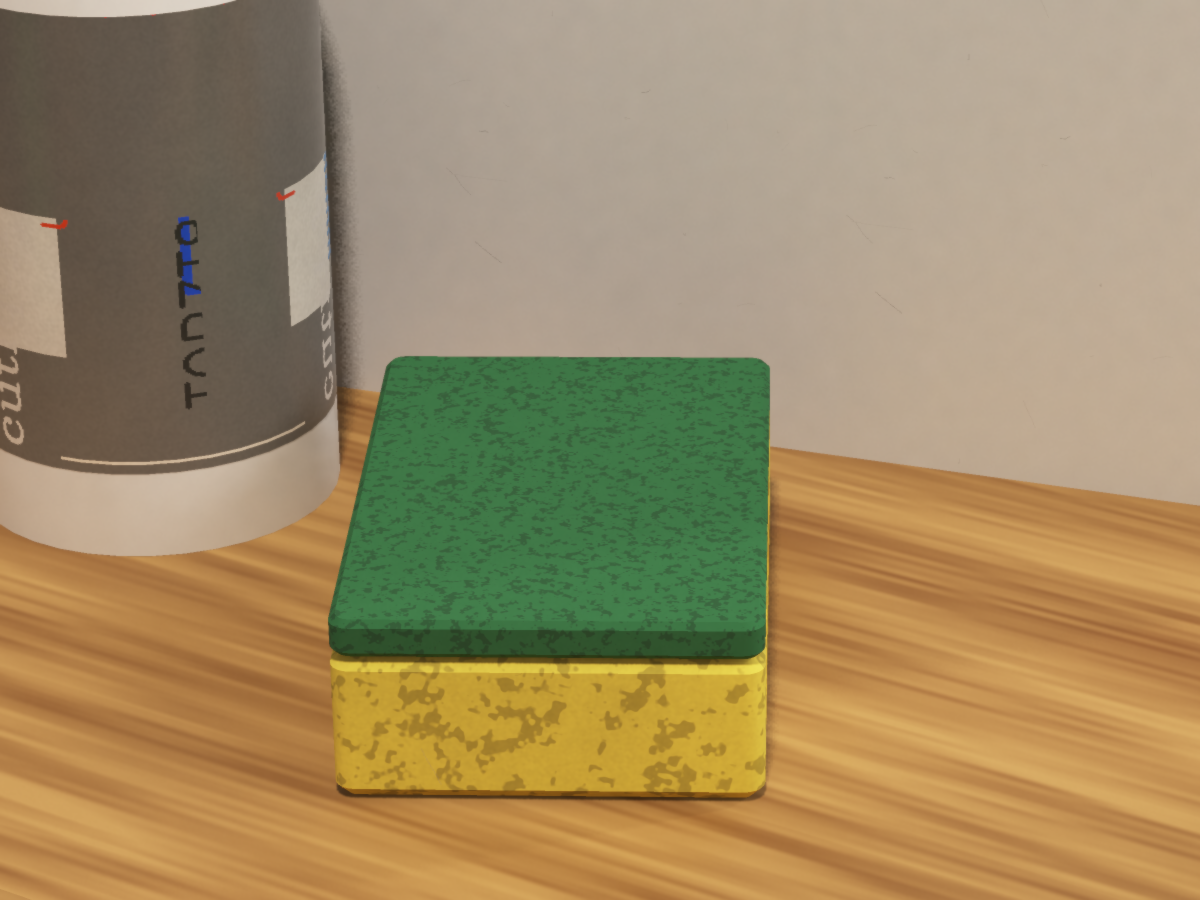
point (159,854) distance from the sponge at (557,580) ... 7 centimeters.
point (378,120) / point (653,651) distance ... 16 centimeters.
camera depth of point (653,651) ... 59 centimeters.
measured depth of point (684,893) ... 58 centimeters.
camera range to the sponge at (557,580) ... 60 centimeters.
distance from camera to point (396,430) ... 65 centimeters.
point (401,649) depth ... 59 centimeters.
